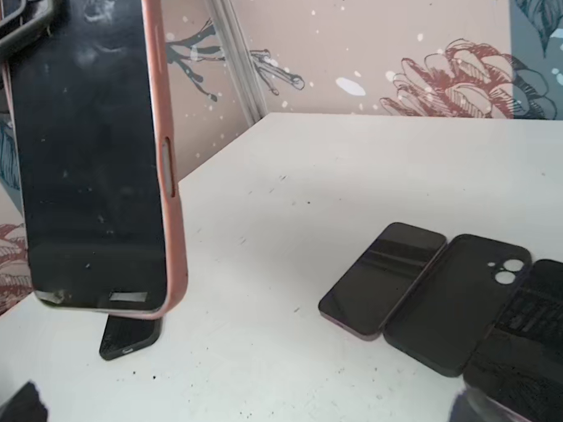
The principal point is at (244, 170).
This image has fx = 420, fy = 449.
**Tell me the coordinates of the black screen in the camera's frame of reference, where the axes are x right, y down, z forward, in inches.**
(-2.4, -0.6, 6.5)

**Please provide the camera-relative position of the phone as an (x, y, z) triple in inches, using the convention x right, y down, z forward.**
(5.4, 4.1, 17.0)

